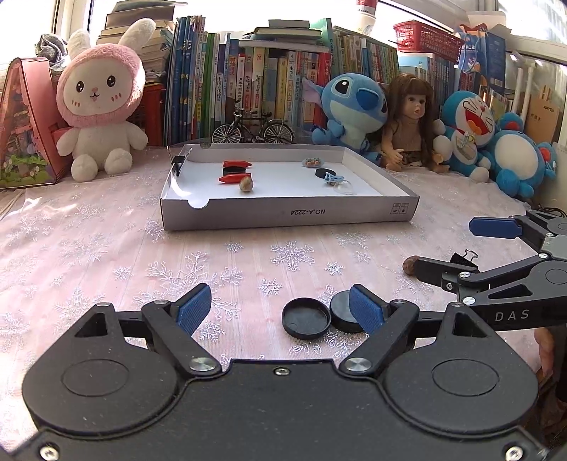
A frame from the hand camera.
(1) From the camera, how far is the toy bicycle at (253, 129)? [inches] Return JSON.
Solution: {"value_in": 22.2}
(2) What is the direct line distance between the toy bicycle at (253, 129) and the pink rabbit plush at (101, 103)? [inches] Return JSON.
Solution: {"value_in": 13.1}
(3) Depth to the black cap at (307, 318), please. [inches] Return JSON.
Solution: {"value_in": 6.9}
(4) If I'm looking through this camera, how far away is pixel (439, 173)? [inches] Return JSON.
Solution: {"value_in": 21.7}
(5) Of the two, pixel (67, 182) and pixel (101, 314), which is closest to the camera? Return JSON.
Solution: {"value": "pixel (101, 314)"}
